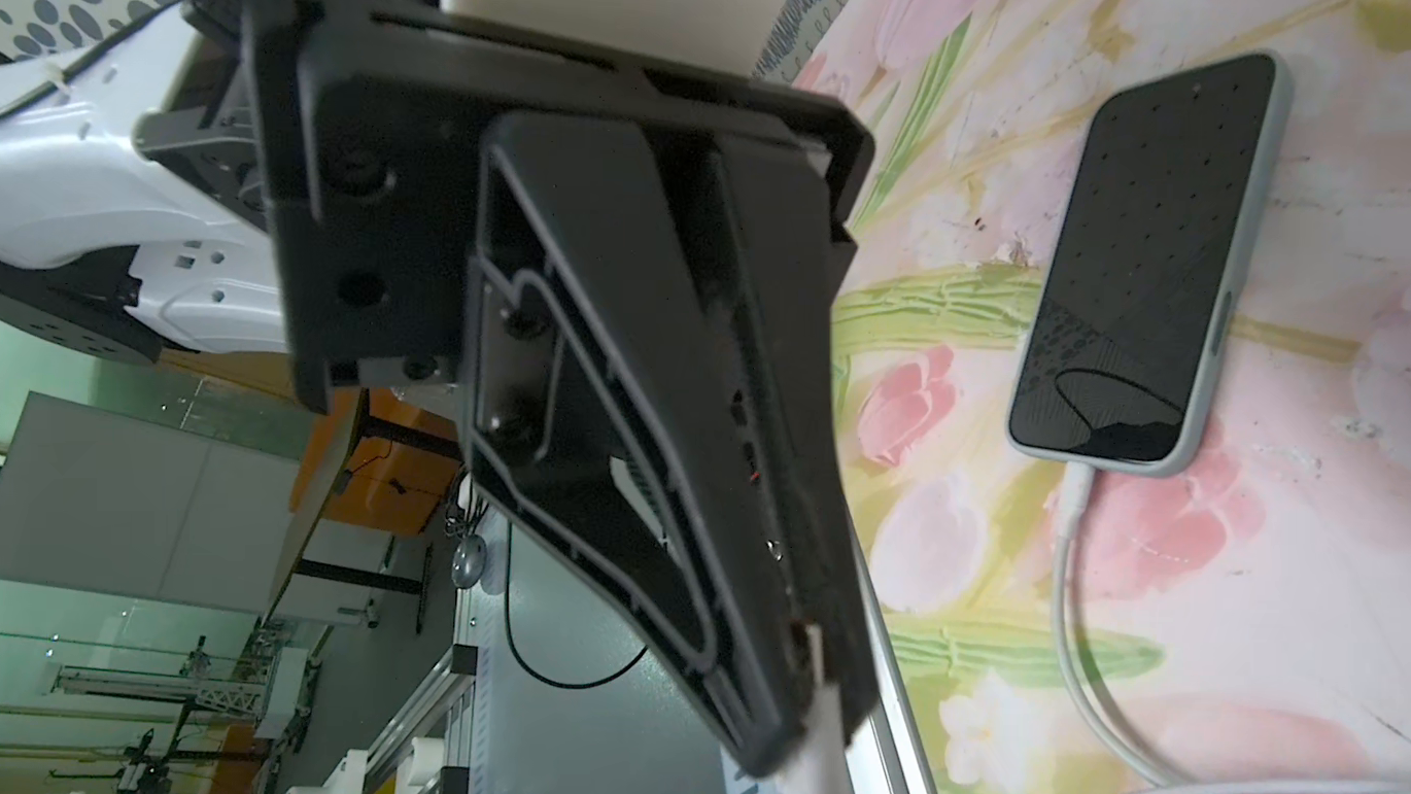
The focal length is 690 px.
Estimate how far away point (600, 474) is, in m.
0.124
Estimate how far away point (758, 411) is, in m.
0.094
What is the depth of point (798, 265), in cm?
10.5
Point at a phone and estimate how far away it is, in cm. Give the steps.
Location: (1121, 355)
Endpoints: (1093, 463), (1198, 69)
Apparent size = √((1198 - 1093)² + (463 - 69)²) = 408 px
Real size ≈ 15.0 cm
Depth = focal length · real size / apparent size = 690 · 15.0 / 408 = 25.4 cm
